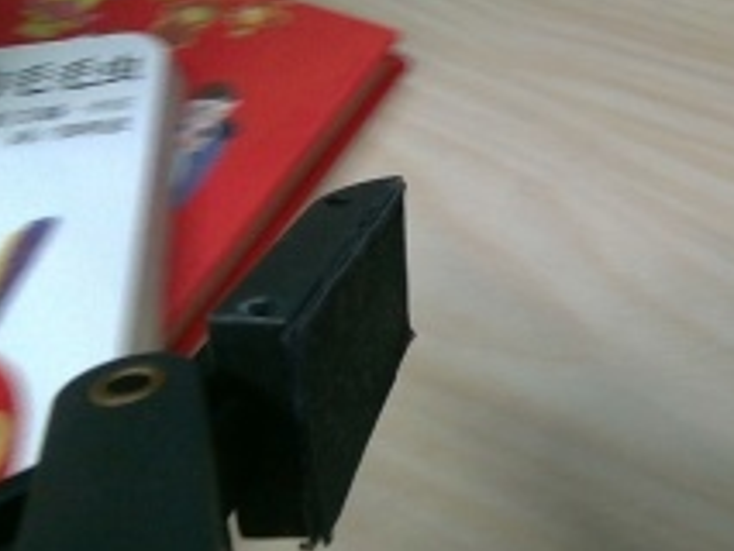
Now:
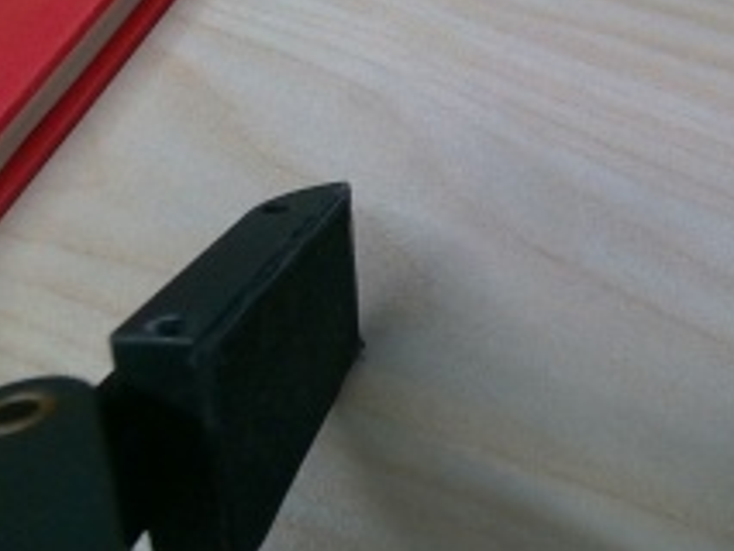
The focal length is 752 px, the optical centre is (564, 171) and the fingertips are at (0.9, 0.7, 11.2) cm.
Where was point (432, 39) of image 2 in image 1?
[583, 145]
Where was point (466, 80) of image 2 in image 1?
[612, 180]
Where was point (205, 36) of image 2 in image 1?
[408, 132]
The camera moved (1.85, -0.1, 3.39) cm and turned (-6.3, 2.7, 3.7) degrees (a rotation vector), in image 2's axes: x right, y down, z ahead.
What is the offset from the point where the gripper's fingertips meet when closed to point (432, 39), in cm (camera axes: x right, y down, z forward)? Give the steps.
Match in image 1: (583, 145)
Lens distortion: small
With the camera's turn undone = (583, 145) rotated by (6.3, -2.7, -3.7) degrees = (543, 62)
Disparity in x = 543 − 432 = 111 px
Pixels from centre = 543 − 564 = -21 px
Depth = (focal length × move right − pixels from centre × move ahead) / disparity = (752 × 1.85 − (-21) × 3.39) / 111 = (1391.2 − (-71.19)) / 111 = 1462.39 / 111 = 13.2 cm
Right of the camera = (x − centre x) × depth / focal length = (432 − 564) × 13.2 / 752 = -2.3 cm
Down from the camera = (y − centre y) × depth / focal length = (39 − 171) × 13.2 / 752 = -2.3 cm
From the fingertips = (right, down, depth) − fingertips = (-2.3, -2.3, 13.2) − (0.9, 0.7, 11.2) = (-3.2, -3.0, 2.0) cm
Would closing now pinch that exact spot? no
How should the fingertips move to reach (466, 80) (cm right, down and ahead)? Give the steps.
Match in image 1: (612, 180)
Lens distortion: small
With the camera's turn undone = (612, 180) rotated by (6.3, -2.7, -3.7) degrees = (574, 95)
Disparity in x = 574 − 466 = 108 px
Pixels from centre = 574 − 564 = 10 px
Depth = (focal length × move right − pixels from centre × move ahead) / disparity = (752 × 1.85 − 10 × 3.39) / 108 = (1391.2 − 33.9) / 108 = 1357.3 / 108 = 12.6 cm
Right of the camera = (x − centre x) × depth / focal length = (466 − 564) × 12.6 / 752 = -1.6 cm
Down from the camera = (y − centre y) × depth / focal length = (80 − 171) × 12.6 / 752 = -1.5 cm
From the fingertips = (right, down, depth) − fingertips = (-1.6, -1.5, 12.6) − (0.9, 0.7, 11.2) = (-2.5, -2.2, 1.4) cm
Would closing now pinch that exact spot? no
